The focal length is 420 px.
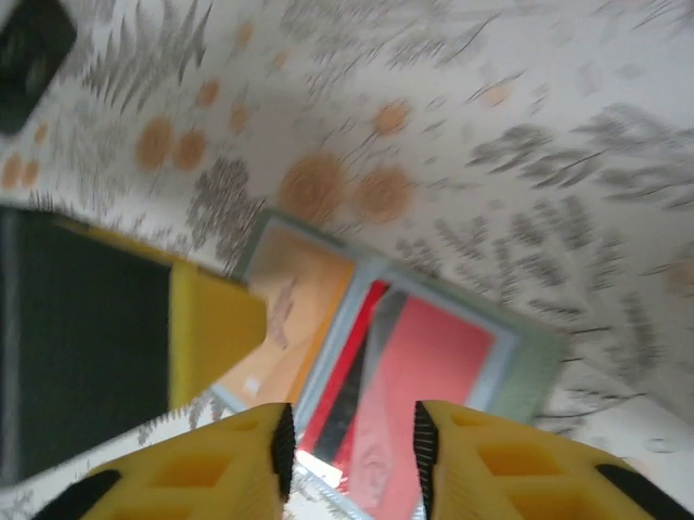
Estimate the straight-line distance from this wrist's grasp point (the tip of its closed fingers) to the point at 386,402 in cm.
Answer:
8.3

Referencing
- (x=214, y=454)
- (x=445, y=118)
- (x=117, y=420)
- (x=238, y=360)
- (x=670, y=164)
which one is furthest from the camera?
(x=445, y=118)

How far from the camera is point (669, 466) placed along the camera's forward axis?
0.429 feet

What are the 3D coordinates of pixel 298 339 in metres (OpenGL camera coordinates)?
(-0.024, -0.037, -0.198)

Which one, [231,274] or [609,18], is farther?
[231,274]

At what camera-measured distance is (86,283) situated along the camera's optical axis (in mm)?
91

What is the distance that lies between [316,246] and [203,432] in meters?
0.139

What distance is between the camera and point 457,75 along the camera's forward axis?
0.624ft

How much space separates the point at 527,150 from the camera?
0.169 meters

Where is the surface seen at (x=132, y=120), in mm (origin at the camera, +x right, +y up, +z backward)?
(-163, 104, -314)

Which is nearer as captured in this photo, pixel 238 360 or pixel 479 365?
pixel 238 360

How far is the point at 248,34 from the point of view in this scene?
10.45 inches

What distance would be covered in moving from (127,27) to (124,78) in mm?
49

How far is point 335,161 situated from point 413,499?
155 mm

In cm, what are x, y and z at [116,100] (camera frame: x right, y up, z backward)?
(-18.4, 12.6, -33.1)

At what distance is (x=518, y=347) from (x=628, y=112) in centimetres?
9.5

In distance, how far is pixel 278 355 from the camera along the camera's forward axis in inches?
7.98

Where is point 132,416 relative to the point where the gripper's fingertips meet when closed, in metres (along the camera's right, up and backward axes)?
(-0.051, -0.001, -0.003)

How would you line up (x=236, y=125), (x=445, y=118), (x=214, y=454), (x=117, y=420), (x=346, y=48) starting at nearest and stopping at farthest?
(x=214, y=454), (x=117, y=420), (x=445, y=118), (x=346, y=48), (x=236, y=125)

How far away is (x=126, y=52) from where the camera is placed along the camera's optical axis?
33.7 centimetres

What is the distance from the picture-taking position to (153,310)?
9.8cm

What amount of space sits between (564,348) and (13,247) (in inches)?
6.40

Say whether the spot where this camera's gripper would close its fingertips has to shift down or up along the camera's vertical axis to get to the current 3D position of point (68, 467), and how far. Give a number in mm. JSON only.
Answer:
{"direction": "down", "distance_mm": 103}

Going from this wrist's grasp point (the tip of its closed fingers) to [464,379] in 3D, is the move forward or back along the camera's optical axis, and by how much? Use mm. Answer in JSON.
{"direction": "forward", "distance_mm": 68}

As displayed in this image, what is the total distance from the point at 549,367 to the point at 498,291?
0.033 meters

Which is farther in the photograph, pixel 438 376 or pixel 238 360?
pixel 438 376

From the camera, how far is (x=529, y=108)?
17.2 centimetres
